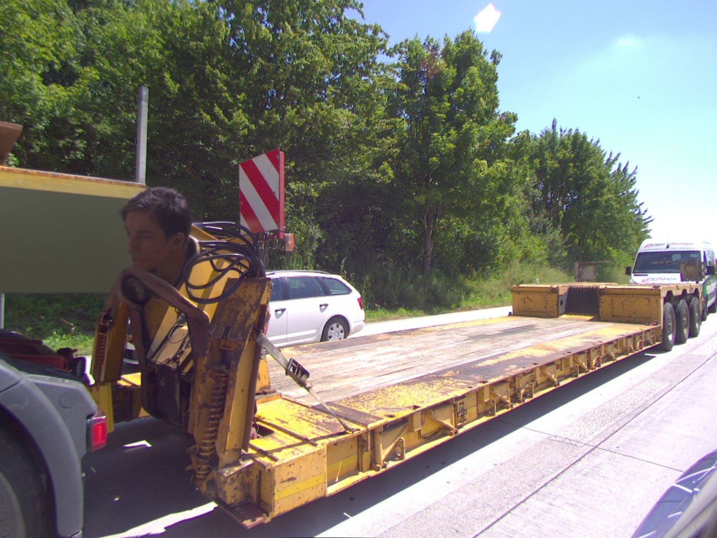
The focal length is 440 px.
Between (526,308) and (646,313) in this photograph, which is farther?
(526,308)

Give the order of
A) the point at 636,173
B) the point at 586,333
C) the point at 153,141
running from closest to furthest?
the point at 153,141, the point at 586,333, the point at 636,173

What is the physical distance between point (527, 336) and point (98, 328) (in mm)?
5287

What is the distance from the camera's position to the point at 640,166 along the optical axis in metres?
40.0

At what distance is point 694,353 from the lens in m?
8.21

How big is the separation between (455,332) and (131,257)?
18.1 feet

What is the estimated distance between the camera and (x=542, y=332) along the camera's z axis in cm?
675

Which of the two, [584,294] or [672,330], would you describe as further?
[584,294]

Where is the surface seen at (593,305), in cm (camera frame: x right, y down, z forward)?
(481, 72, 951)

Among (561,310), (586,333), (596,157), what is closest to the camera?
(586,333)

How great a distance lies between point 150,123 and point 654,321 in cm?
851

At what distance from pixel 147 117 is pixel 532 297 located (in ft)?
29.7

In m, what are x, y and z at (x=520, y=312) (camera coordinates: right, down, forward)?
(3.51, 0.91, 10.04)

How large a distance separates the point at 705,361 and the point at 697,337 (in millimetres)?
3185

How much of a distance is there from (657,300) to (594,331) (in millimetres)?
2413

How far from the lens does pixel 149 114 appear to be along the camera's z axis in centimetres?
234

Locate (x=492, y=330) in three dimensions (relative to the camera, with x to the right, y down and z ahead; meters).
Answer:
(2.03, 0.90, 6.99)

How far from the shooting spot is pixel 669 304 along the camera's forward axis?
8.70m

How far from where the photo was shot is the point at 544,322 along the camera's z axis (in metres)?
8.09

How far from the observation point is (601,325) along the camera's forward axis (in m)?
7.57

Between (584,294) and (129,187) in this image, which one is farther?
(584,294)

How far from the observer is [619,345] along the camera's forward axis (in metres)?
6.53

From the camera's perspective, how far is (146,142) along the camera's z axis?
2333 millimetres
